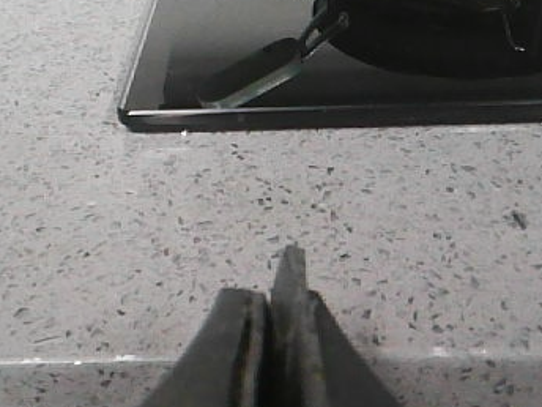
From the lens, point (348, 218) is about 19.7 centimetres away.
The distance separating point (103, 71) and point (459, 38) is roughly 12.3 centimetres.
Taking depth into account, point (536, 81) and point (118, 168) are 13.0 centimetres apart.
